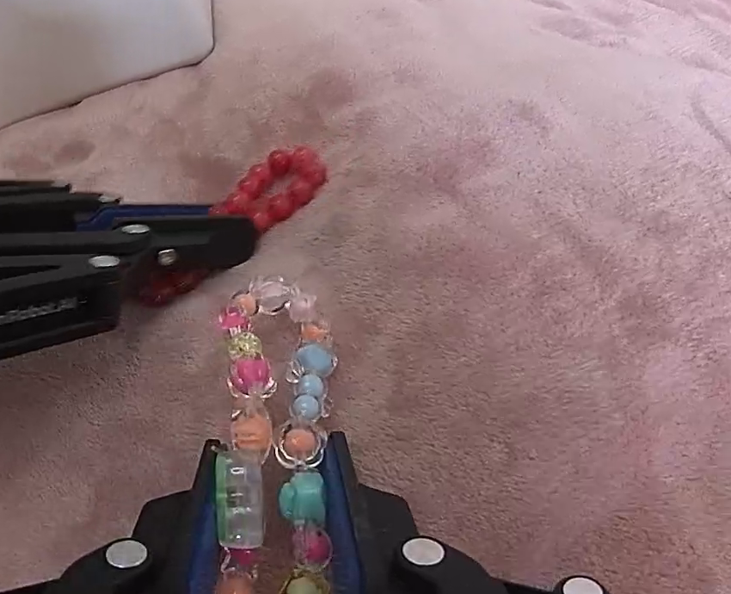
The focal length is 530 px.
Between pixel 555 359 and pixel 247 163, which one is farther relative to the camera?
pixel 247 163

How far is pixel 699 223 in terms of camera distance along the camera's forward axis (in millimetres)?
165

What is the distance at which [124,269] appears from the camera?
0.126 m

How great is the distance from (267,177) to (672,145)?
0.173m

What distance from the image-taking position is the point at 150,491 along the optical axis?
0.126 meters

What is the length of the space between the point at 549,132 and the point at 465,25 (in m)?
0.113

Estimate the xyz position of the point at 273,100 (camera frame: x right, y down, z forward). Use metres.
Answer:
(-0.041, -0.094, 0.238)

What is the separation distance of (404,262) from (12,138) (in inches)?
9.52

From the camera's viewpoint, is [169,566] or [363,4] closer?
[169,566]

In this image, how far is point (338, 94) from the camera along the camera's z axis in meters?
0.234

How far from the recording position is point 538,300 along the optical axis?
0.151 meters

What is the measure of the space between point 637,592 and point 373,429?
0.078m

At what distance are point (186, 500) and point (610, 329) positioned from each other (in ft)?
0.393

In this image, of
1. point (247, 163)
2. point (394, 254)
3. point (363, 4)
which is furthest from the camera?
point (363, 4)

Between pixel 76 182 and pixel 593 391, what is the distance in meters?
0.231

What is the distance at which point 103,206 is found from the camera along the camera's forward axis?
0.154 meters

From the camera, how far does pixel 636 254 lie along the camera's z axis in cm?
15.8

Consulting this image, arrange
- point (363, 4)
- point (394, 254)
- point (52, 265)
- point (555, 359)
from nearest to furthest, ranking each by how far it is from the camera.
1. point (52, 265)
2. point (555, 359)
3. point (394, 254)
4. point (363, 4)

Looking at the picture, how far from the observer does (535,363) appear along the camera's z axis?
138 mm

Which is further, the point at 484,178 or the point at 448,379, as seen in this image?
the point at 484,178

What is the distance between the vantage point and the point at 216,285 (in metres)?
0.170

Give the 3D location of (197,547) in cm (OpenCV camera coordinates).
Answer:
(-2.6, 4.1, 7.6)

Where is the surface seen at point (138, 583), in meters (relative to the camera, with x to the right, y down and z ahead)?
(-0.032, 0.042, 0.064)
